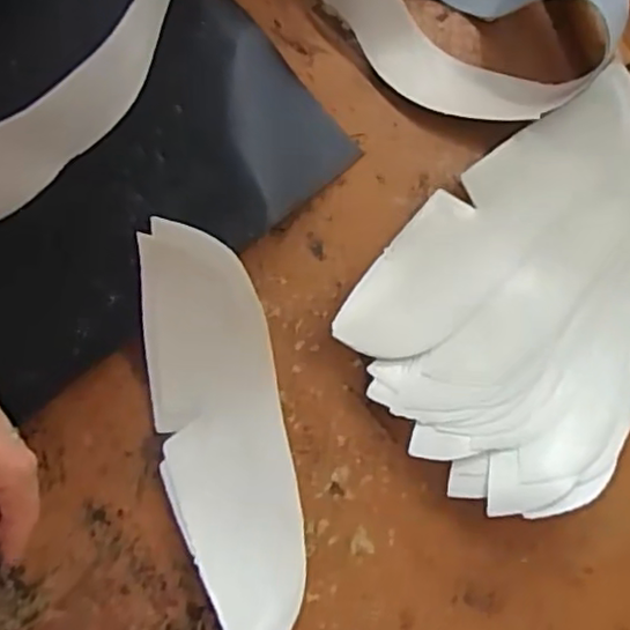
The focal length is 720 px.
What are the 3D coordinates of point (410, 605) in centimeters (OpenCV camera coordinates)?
(4.9, 14.2, 38.4)

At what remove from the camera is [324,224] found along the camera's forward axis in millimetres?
406

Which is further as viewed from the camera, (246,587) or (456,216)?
(456,216)

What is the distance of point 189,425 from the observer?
38.2 cm

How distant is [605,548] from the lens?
1.296ft

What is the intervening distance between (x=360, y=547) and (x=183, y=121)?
9.50 inches

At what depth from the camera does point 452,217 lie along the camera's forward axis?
15.96 inches

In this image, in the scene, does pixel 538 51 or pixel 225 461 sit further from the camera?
pixel 538 51

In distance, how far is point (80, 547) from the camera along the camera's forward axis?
1.225ft

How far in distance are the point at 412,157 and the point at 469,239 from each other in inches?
2.36

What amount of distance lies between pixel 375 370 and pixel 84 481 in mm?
155

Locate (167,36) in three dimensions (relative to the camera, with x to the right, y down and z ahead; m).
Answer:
(-0.083, -0.156, 0.387)

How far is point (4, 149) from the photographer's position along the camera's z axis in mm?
359

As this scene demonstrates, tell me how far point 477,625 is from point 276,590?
105 millimetres

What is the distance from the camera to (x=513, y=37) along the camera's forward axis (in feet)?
1.389

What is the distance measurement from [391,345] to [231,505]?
0.370ft

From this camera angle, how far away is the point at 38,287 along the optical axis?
0.367 m

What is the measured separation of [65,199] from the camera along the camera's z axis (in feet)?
1.213

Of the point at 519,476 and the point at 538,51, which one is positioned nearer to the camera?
the point at 519,476

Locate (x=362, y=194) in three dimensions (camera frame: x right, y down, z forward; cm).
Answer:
(2.8, -7.1, 41.3)

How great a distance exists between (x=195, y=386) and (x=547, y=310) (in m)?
0.195
